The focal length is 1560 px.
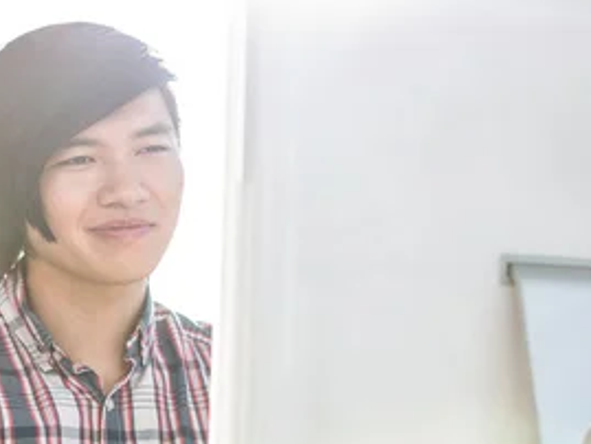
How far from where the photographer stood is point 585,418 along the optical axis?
105cm

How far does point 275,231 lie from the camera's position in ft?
3.34

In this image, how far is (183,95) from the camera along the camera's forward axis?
6.73 ft

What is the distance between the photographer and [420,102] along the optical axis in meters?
1.06

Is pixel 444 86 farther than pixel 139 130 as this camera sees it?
No

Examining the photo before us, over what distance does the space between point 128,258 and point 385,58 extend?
3.18 ft

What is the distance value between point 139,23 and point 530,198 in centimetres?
117

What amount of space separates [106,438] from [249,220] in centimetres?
97

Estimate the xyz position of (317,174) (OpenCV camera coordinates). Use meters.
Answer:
(0.01, -0.03, 1.03)

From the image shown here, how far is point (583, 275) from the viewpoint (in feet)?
3.57

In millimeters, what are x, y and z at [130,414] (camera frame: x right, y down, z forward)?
(-205, 239, 1944)

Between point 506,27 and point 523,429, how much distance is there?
277 millimetres

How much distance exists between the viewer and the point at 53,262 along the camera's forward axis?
201cm

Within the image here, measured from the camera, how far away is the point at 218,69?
105 centimetres

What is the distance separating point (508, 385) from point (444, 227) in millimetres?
116

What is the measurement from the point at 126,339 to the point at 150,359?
0.04 metres

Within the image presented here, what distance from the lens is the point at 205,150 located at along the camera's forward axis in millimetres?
1139

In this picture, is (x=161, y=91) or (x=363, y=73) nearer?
(x=363, y=73)

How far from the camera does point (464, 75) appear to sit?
1.07 metres

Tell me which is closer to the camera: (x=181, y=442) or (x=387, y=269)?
(x=387, y=269)

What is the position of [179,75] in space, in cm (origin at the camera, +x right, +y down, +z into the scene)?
(-15, -19, 203)
